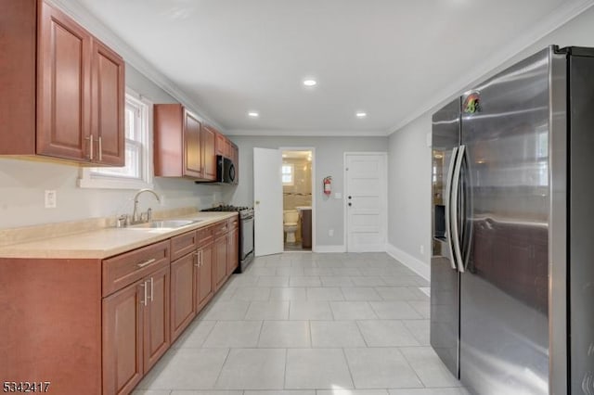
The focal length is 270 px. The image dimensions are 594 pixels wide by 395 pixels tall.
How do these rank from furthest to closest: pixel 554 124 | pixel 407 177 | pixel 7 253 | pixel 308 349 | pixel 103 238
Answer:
pixel 407 177, pixel 308 349, pixel 103 238, pixel 7 253, pixel 554 124

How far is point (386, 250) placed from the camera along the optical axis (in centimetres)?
554

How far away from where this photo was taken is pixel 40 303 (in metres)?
1.31

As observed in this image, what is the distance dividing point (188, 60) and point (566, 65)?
2.71m

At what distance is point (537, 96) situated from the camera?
3.73ft

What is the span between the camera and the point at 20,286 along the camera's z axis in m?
1.30

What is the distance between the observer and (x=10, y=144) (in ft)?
4.38

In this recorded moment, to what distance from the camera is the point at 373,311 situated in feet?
9.14

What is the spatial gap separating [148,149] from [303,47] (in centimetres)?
189

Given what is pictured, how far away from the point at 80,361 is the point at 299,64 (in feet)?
8.82

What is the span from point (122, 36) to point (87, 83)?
861 millimetres

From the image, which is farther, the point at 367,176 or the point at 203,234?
the point at 367,176

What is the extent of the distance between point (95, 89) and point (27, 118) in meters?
0.46

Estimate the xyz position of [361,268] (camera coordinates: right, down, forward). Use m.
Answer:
(1.03, 1.14, 4.38)

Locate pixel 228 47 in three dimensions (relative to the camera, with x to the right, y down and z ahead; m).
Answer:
(-0.59, -1.29, 2.36)

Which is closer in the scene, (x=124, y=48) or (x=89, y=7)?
(x=89, y=7)

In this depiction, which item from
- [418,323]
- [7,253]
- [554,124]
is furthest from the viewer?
[418,323]

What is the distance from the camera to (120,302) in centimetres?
143

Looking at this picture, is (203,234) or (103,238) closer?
(103,238)

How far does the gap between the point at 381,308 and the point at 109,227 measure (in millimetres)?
2663

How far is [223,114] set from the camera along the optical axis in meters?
4.35

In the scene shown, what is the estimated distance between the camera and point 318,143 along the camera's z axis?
18.1ft

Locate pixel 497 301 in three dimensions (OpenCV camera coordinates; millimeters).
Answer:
(1001, 520, 1358)
